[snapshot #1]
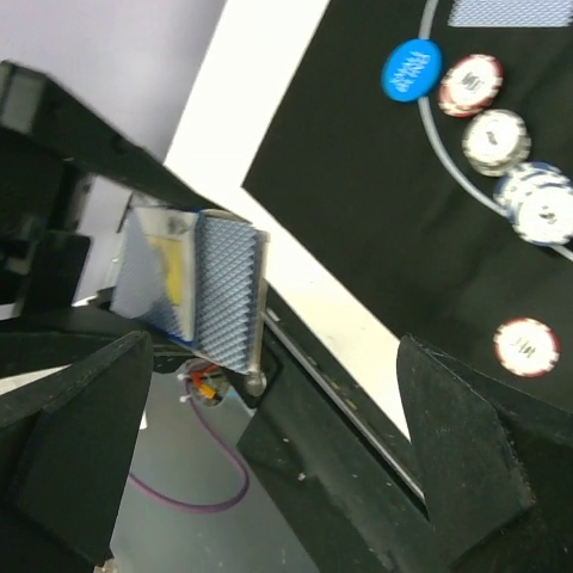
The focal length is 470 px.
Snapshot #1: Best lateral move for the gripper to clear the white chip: left.
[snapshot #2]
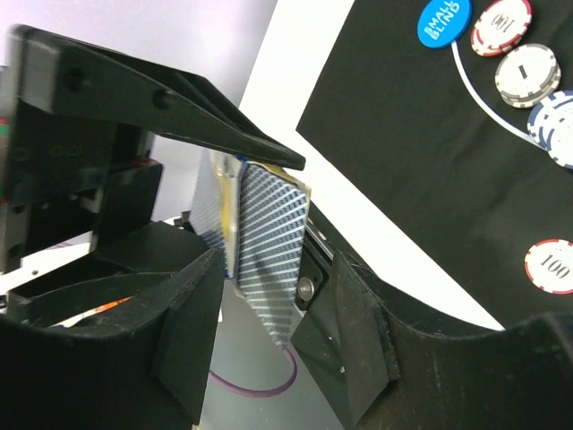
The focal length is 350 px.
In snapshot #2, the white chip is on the right.
